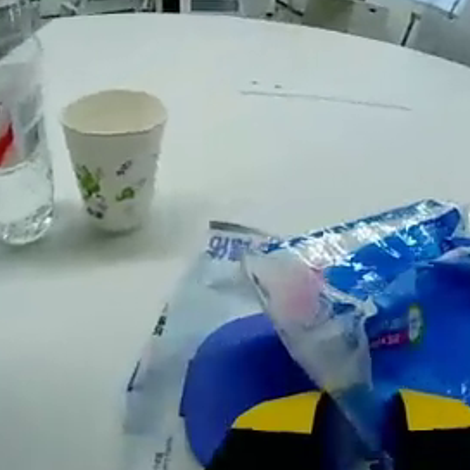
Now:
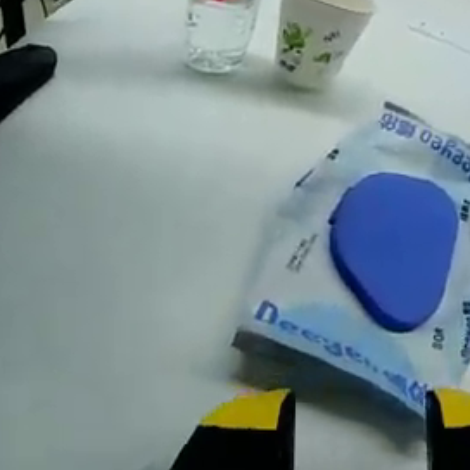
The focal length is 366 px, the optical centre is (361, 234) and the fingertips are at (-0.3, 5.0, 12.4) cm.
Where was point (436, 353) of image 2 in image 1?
out of view
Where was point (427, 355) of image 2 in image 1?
out of view
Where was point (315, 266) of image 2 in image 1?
out of view
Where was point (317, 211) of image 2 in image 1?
[161, 413]
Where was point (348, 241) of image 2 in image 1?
[203, 433]
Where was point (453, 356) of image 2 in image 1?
out of view
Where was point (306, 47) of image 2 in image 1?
[103, 189]
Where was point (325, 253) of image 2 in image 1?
[187, 454]
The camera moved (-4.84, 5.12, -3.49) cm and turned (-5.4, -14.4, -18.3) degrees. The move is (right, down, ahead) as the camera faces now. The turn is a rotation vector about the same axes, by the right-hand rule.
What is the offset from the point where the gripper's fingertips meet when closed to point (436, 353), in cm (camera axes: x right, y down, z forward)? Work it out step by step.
In image 1: out of view, so can't triangulate
Depth ≈ 17.1 cm
Right of the camera ≈ 3.7 cm
Down from the camera ≈ 5.9 cm
Offset = (right, down, depth) − fingertips = (3.7, 5.9, 17.1) − (-0.3, 5.0, 12.4) = (4.0, 0.9, 4.7) cm
Is that point where the fingertips would close? no
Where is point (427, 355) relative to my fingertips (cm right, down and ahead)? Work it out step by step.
In image 1: out of view, so can't triangulate
Depth ≈ 16.9 cm
Right of the camera ≈ 3.2 cm
Down from the camera ≈ 5.9 cm
Offset = (right, down, depth) − fingertips = (3.2, 5.9, 16.9) − (-0.3, 5.0, 12.4) = (3.5, 0.9, 4.5) cm
Is that point where the fingertips would close? no
